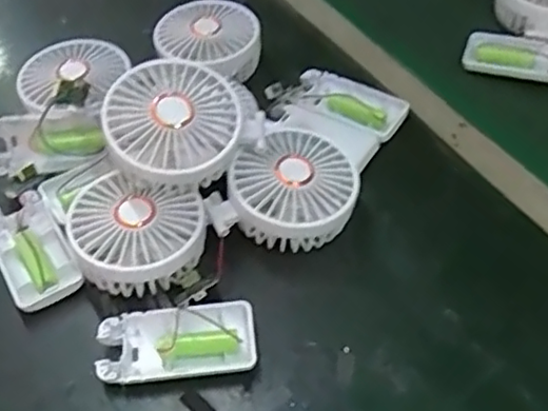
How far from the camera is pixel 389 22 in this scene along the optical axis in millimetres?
647

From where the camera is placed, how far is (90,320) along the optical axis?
1.389 feet

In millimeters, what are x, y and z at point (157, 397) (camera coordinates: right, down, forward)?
(-70, 116, 395)

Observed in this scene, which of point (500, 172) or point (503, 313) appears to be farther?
point (500, 172)

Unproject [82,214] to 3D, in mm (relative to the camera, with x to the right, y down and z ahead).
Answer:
(-126, 6, 431)

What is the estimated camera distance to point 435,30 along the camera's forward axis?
63.0 cm

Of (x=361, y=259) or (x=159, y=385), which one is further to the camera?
(x=361, y=259)

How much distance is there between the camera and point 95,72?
522 millimetres

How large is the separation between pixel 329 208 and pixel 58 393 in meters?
0.21

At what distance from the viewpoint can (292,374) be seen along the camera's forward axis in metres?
0.40

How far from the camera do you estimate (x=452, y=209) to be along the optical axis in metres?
0.48

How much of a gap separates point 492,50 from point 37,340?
444mm

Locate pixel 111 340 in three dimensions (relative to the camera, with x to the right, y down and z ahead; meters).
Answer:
(-0.101, 0.084, 0.407)

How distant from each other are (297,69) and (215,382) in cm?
29.7

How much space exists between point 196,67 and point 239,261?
13.3cm

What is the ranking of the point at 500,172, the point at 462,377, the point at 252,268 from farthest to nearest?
the point at 500,172 > the point at 252,268 > the point at 462,377

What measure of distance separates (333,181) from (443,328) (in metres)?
0.12

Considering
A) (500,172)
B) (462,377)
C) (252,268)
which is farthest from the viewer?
(500,172)

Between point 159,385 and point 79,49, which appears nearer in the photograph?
point 159,385

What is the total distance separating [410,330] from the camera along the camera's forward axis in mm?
419

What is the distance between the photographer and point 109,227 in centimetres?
42.3

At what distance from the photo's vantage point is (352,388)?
39.4cm

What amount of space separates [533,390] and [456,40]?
13.97 inches
